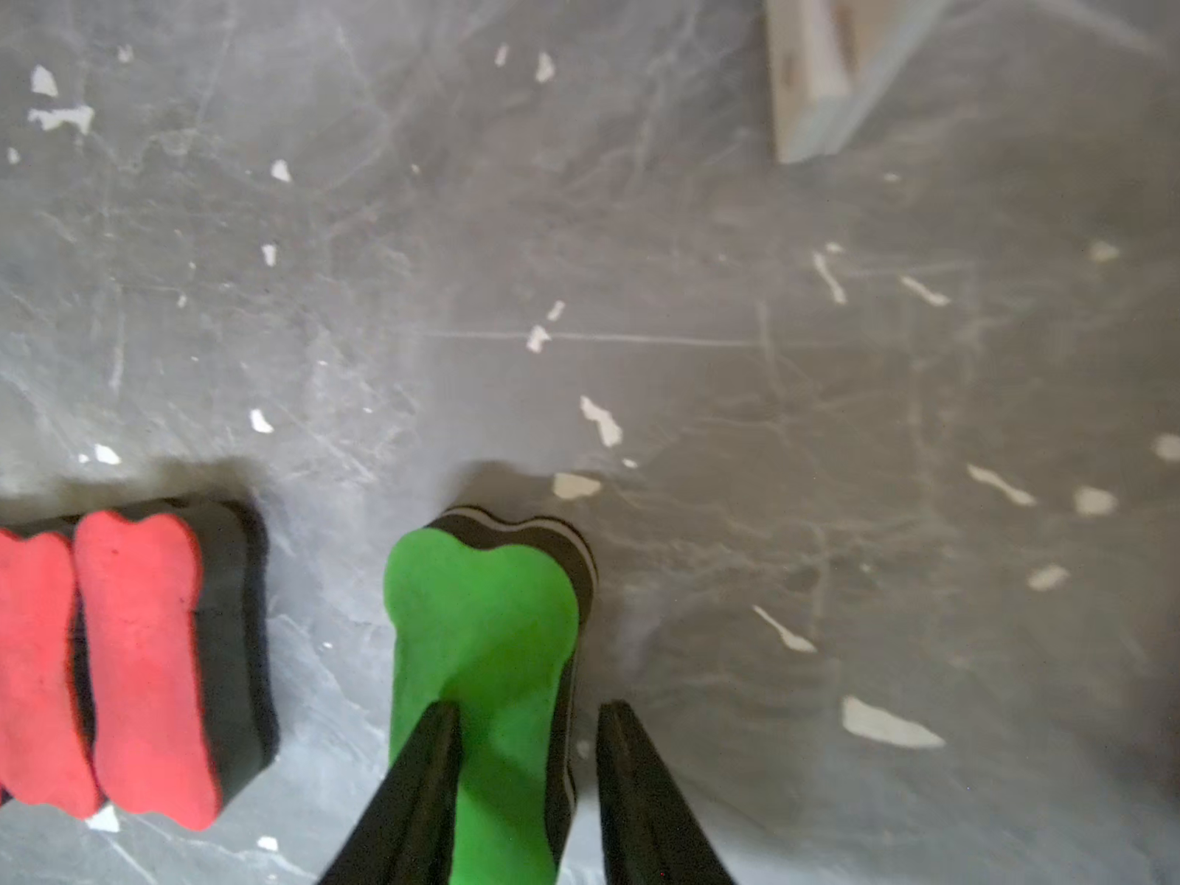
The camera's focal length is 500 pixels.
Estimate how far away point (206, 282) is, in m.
0.127
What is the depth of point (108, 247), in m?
0.134
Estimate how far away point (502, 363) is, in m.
0.108
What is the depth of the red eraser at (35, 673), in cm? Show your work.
True span ~ 6.7 cm
Edge pixels: (19, 537), (51, 804)
Span in the image = sqrt((51 - 19)**2 + (804 - 537)**2) = 269 px
Distance from the camera = focal length * true span / span in the image = 500 * 6.7 / 269 = 12.5 cm
